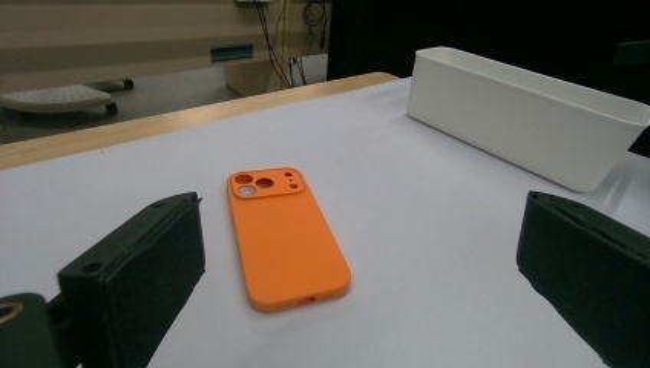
Which is nearer to the camera, would you say: the point at 281,62 or the point at 330,152?
Answer: The point at 330,152 is nearer.
Can you tell me which is farther away, the point at 377,296 or the point at 252,158?
Answer: That would be the point at 252,158.
what depth is the point at 284,37 at
Answer in cm.
Answer: It's about 161.6cm away.
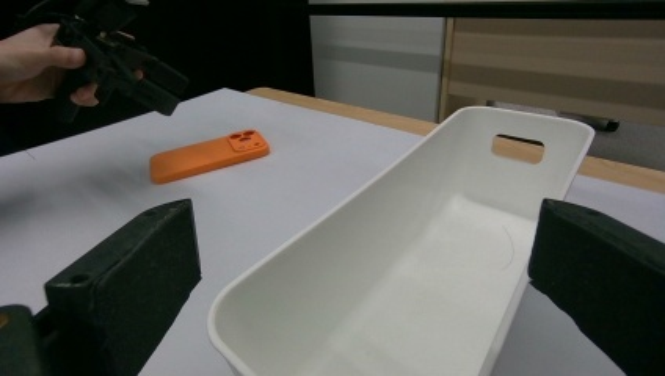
Which is nearer to the camera, would you say: the point at 52,248 or the point at 129,137?
Answer: The point at 52,248 is nearer.
Can you tell me which is farther away, the point at 526,27 or the point at 94,187?
Answer: That would be the point at 526,27.
what depth is the point at 330,133 at
Answer in cm.
Answer: It's about 50.2cm away.
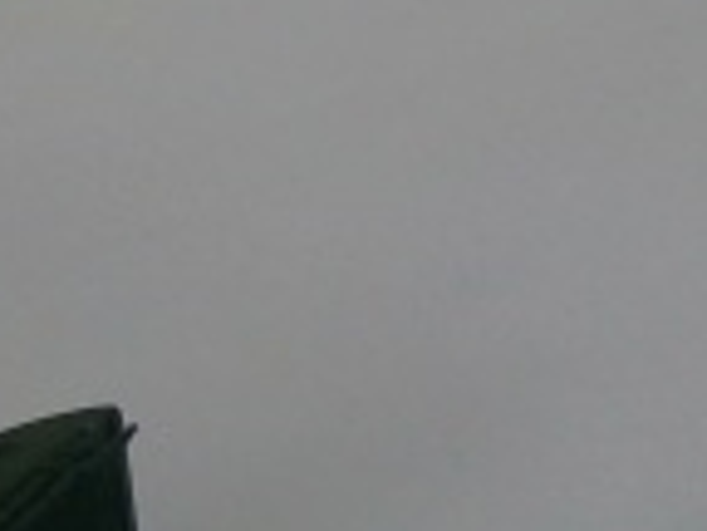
Which is nearer to the camera, would you say: the point at 208,346 or the point at 159,130?
Answer: The point at 208,346 is nearer.
Can you tell me which is farther away, the point at 552,376 or the point at 532,115?
Answer: That would be the point at 532,115.
what depth is the point at 105,213 at
Answer in cm.
Answer: It's about 26.5cm away.
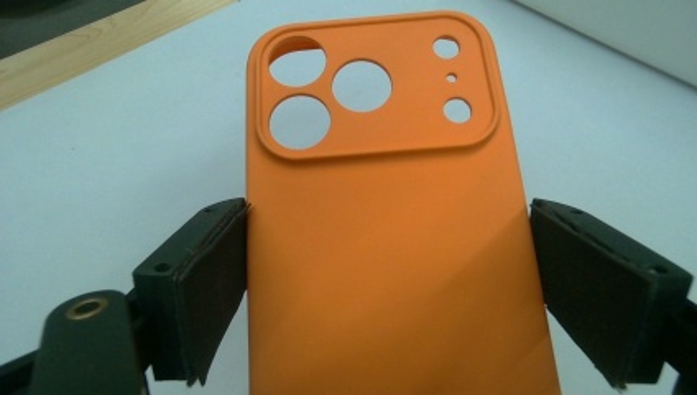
Which is nearer to the camera, would you say: the point at 630,214 or the point at 497,30?
Answer: The point at 630,214 is nearer.
Can you tell me which is farther away, the point at 102,165 or the point at 354,58?
Answer: That would be the point at 102,165.
what depth is the point at 27,329 at
Answer in cm.
Answer: It's about 17.7cm away.
